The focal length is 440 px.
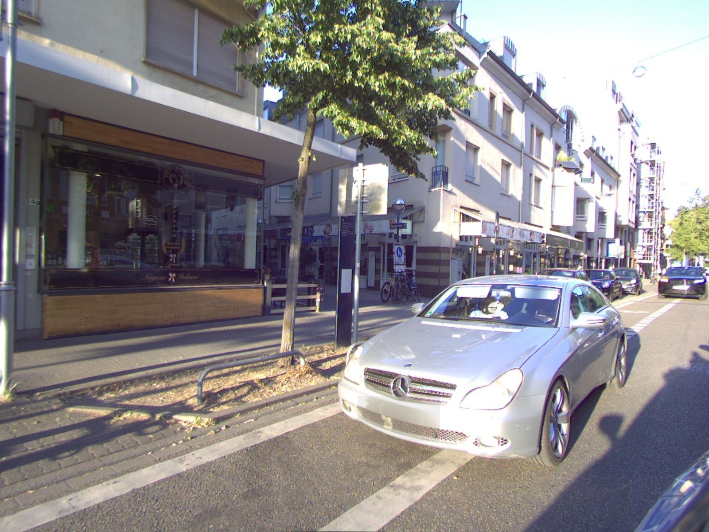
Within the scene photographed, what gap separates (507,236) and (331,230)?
8489mm

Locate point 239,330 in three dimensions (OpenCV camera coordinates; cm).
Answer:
(-228, 122, 863)

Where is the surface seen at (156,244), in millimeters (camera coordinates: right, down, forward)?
(-7932, -850, 17269)

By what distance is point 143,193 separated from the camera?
17501mm

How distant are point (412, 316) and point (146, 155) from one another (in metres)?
6.30

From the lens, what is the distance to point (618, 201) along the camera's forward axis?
45273 mm

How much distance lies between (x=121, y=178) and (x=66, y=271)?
2.20m

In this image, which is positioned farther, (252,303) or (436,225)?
(436,225)

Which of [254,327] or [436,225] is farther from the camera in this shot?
[436,225]

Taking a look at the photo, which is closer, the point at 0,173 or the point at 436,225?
the point at 0,173

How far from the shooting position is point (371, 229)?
62.5 ft

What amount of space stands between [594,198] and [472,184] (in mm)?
19541

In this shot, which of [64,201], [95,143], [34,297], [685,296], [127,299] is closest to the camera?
[34,297]

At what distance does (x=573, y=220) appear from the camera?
28887 mm

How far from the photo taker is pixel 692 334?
973 cm

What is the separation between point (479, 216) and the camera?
20.5 m

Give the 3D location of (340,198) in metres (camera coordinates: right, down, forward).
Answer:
(-0.25, -1.07, 7.26)

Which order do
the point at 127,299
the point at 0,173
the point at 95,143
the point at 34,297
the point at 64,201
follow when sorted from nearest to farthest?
the point at 34,297 → the point at 95,143 → the point at 127,299 → the point at 0,173 → the point at 64,201

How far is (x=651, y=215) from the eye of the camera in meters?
54.9

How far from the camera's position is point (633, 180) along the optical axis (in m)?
45.9

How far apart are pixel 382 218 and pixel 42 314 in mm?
13245

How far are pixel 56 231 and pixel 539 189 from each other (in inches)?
989

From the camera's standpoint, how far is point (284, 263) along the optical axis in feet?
97.1
